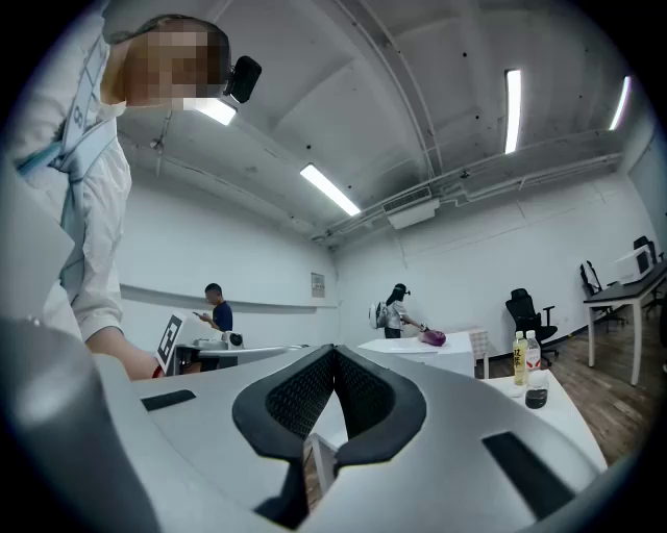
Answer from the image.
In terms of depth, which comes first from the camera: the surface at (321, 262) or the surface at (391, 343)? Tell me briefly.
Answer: the surface at (391, 343)
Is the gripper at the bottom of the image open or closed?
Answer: The gripper appears closed, as the tips of its two black fingers meet.
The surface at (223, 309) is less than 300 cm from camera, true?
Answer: yes
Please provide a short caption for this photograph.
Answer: Gripper's view of a white-walled workroom
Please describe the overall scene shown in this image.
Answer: A wide-angle view past a grey gripper with black fingers shows a white-walled room with long ceiling lights and a wood-look floor. A person in a white shirt stands close by on the left, while two other people are near tables in the background. Bottles rest on a white surface at the right, with black office chairs and a desk beyond them.
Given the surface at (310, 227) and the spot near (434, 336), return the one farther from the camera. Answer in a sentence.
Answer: I think the surface at (310, 227).
